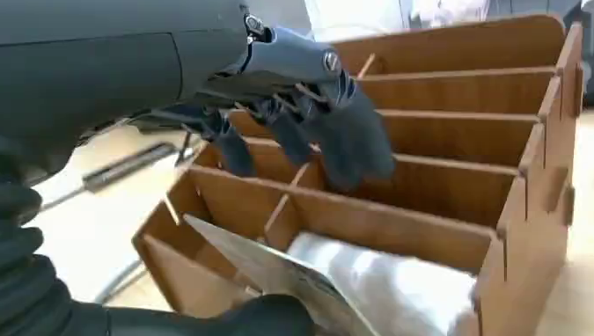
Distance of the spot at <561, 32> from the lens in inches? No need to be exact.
Somewhere near 7 inches.
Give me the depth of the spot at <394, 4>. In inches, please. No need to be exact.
Its depth is about 22 inches.
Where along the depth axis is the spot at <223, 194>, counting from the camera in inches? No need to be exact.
9 inches or so.
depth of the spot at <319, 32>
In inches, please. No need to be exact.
I'd say 19 inches.
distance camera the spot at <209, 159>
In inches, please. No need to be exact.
10 inches.
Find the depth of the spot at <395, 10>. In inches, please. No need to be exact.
22 inches.
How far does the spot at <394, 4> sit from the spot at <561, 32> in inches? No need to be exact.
They're about 17 inches apart.
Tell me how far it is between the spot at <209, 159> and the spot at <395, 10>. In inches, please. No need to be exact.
Somewhere around 17 inches.
